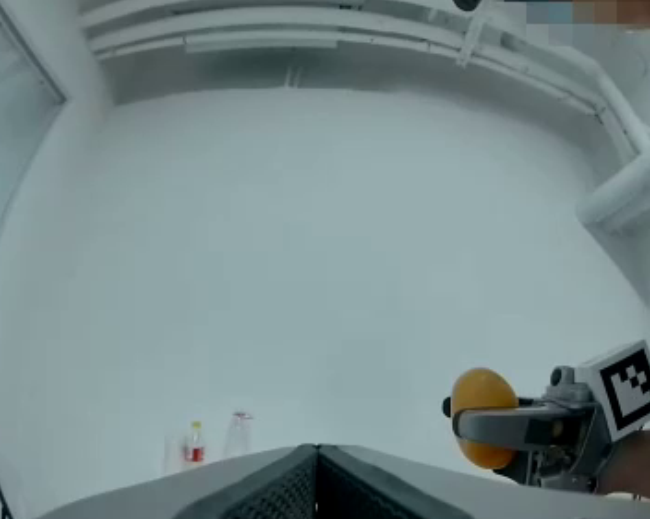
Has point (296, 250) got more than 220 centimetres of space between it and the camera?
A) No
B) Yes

A) No

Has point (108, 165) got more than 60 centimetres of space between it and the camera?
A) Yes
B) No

A) Yes

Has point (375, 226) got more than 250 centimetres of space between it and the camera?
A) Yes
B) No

B) No

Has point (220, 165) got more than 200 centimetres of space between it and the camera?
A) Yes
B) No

B) No

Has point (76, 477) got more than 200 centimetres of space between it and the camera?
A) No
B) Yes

A) No

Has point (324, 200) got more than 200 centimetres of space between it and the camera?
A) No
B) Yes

A) No

